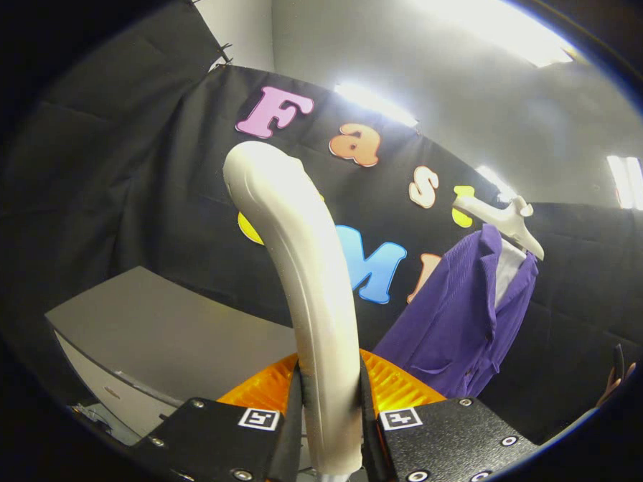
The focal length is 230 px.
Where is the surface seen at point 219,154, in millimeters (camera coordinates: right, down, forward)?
(-358, -348, 717)

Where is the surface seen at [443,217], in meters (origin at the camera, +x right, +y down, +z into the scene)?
(0.537, -0.124, 0.936)

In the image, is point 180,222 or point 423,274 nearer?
point 180,222

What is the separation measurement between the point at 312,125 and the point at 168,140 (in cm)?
54.8

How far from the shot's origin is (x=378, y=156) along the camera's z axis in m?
0.87

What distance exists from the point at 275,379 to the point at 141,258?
2.682 ft

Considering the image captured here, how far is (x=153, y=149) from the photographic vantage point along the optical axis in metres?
0.62

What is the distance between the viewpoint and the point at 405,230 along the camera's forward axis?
2.905 ft

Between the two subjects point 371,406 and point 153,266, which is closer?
point 371,406

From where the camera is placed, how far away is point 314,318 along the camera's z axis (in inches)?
3.94

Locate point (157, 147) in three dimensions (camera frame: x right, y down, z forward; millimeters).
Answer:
(-589, -391, 625)

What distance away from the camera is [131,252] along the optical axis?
624 mm

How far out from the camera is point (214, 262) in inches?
29.12

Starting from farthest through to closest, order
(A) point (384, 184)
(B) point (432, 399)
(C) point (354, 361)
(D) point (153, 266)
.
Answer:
1. (A) point (384, 184)
2. (D) point (153, 266)
3. (C) point (354, 361)
4. (B) point (432, 399)

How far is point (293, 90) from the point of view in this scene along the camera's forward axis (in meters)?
0.80

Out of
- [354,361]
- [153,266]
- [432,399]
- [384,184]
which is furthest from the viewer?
[384,184]

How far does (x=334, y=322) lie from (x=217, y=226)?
73.5 cm

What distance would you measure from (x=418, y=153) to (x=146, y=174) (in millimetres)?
1089

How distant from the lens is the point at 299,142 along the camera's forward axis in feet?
2.61

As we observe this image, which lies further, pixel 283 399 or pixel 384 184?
pixel 384 184

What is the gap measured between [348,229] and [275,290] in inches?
14.08

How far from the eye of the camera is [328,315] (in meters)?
0.10

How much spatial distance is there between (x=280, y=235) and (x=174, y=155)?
825 mm
